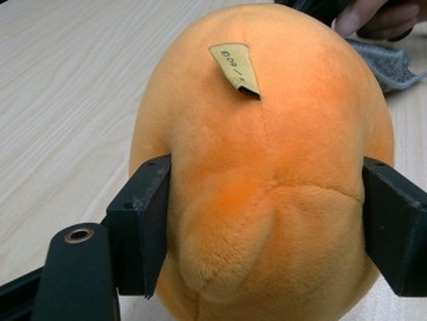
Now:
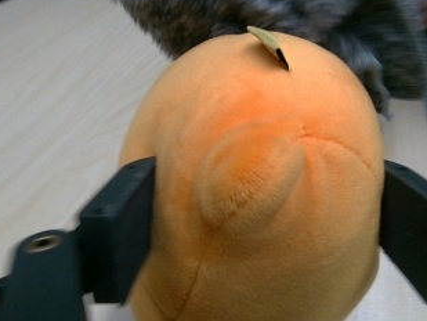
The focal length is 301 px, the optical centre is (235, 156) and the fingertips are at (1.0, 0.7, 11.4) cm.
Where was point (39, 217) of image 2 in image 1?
[82, 187]
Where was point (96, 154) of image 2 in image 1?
[129, 129]
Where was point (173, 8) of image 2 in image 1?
out of view
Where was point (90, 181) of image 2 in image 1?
[125, 155]
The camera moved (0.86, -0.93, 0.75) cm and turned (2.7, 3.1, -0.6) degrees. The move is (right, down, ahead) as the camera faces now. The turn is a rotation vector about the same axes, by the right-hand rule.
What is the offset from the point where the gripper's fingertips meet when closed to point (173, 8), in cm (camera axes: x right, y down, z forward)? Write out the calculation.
Same point in image 1: out of view, so can't triangulate
Depth ≈ 12.7 cm
Right of the camera = (x - centre x) × depth / focal length = (173 - 235) × 12.7 / 301 = -2.6 cm
Down from the camera = (y - centre y) × depth / focal length = (8 - 156) × 12.7 / 301 = -6.2 cm
From the fingertips = (right, down, depth) - fingertips = (-2.6, -6.2, 12.7) - (1.0, 0.7, 11.4) = (-3.6, -6.9, 1.3) cm
Between the fingers? no
